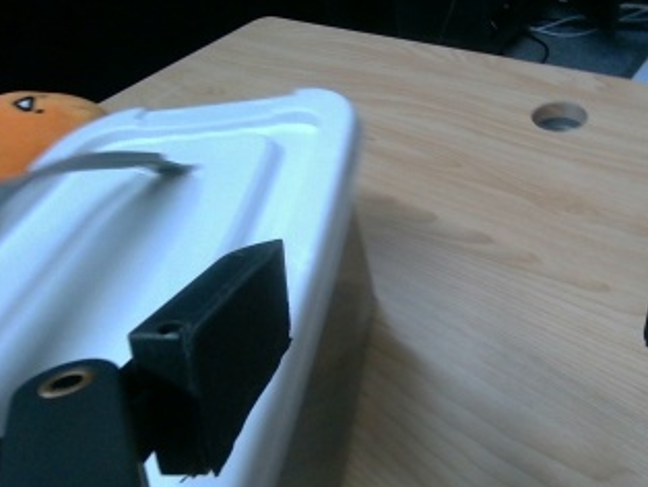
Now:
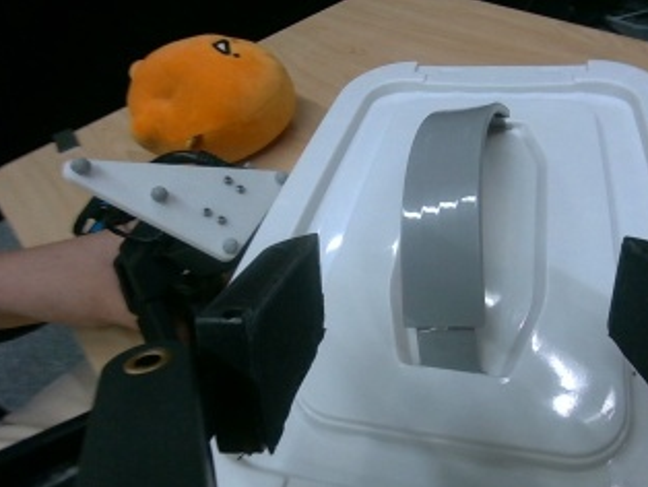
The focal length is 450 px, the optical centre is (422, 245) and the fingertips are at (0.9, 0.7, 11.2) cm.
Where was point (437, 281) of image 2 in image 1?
out of view
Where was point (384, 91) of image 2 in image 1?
[102, 141]
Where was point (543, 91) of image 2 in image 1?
[249, 126]
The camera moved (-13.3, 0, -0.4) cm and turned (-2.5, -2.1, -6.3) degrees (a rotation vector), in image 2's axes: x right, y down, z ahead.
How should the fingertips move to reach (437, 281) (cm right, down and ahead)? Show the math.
In image 1: out of view, so can't triangulate
Depth ≈ 13.2 cm
Right of the camera = (x - centre x) · depth / focal length = (437 - 422) · 13.2 / 450 = 0.4 cm
Down from the camera = (y - centre y) · depth / focal length = (281 - 245) · 13.2 / 450 = 1.1 cm
Offset = (right, down, depth) - fingertips = (0.4, 1.1, 13.2) - (0.9, 0.7, 11.2) = (-0.5, 0.4, 2.0) cm
Between the fingers? no
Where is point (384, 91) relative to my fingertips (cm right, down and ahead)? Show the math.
In image 1: (102, 141)
Lens distortion: small
With the camera's turn undone = (102, 141) rotated by (2.5, 2.1, 6.3) degrees = (136, 90)
Shift in x = 136 - 384 = -248 px
Pixels from centre = 136 - 422 = -286 px
Depth = (focal length · move right - pixels from centre · move ahead) / shift = (450 · (-13.3) - (-286) · (-0.4)) / (-248) = (-5985 - 114.4) / (-248) = -6099.4 / (-248) = 24.6 cm
Right of the camera = (x - centre x) · depth / focal length = (384 - 422) · 24.6 / 450 = -2.1 cm
Down from the camera = (y - centre y) · depth / focal length = (91 - 245) · 24.6 / 450 = -8.4 cm
Offset = (right, down, depth) - fingertips = (-2.1, -8.4, 24.6) - (0.9, 0.7, 11.2) = (-3.0, -9.1, 13.4) cm
Between the fingers? no
